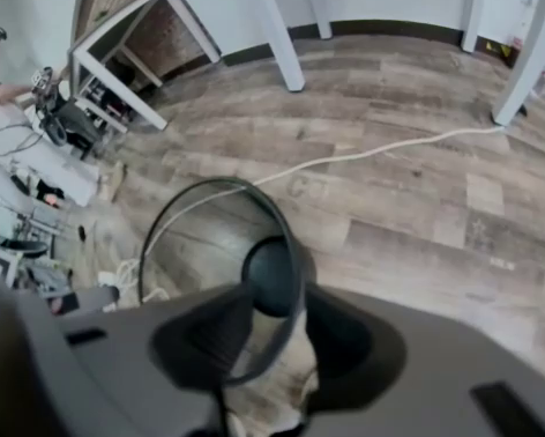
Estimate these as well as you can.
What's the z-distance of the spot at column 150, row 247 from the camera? 0.634 m
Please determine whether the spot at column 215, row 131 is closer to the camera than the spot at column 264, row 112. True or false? false
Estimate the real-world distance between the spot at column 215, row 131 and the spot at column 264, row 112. 0.245 m
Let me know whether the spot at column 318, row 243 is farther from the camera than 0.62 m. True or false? false
